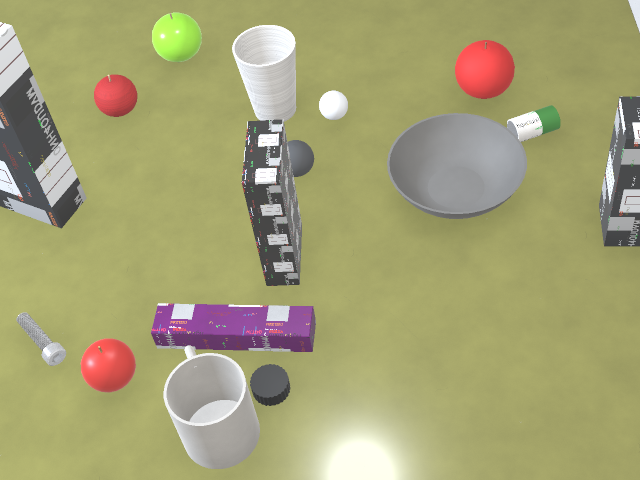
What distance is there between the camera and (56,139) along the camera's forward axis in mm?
1184

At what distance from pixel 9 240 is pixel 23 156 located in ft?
0.48

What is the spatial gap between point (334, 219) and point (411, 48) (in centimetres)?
33.8

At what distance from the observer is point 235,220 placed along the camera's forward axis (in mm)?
1227

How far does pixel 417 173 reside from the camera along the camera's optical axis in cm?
123.4

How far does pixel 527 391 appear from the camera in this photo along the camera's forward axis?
1.03 metres

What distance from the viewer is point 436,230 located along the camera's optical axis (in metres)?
1.18

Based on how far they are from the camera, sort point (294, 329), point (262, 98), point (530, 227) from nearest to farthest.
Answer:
point (294, 329) → point (530, 227) → point (262, 98)

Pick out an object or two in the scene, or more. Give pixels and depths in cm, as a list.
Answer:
- box [272,201]: 103.5 cm
- bowl [457,165]: 124.3 cm

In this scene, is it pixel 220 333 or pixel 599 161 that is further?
pixel 599 161

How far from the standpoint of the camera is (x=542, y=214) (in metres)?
1.18

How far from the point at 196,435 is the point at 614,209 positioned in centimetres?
52.8

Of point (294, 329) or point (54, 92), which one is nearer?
point (294, 329)

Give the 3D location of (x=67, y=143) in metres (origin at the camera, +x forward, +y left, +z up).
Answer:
(1.349, 0.354, 0.135)

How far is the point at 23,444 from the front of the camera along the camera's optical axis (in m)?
1.05

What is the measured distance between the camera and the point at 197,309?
1104 millimetres

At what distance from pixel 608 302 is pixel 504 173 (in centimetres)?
21.5

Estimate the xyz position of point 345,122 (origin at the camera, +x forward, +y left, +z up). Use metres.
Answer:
(1.320, -0.035, 0.161)
